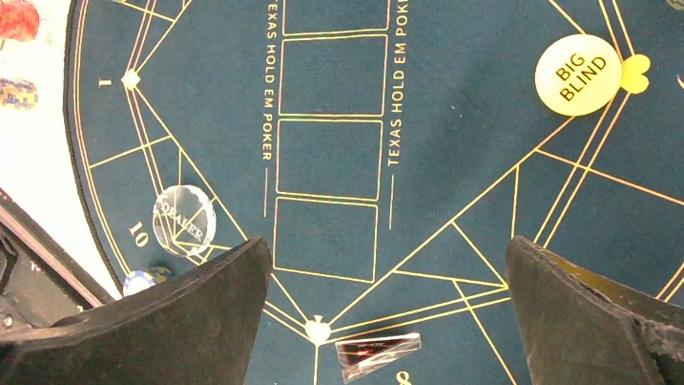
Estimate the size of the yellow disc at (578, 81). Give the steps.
Actual size ≈ 5.0 cm
Edge pixels: (578, 34), (578, 115)
Size in the image = 115 - 34 = 81 px
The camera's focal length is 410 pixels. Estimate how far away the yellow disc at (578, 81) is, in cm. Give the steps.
Distance from the camera = focal length * actual size / size in the image = 410 * 5.0 / 81 = 25.3 cm
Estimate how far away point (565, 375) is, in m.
0.099
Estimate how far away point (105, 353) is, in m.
0.064
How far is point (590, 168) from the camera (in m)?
0.265
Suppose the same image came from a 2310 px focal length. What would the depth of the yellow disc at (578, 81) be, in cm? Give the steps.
Distance from the camera = focal length * actual size / size in the image = 2310 * 5.0 / 81 = 142.6 cm
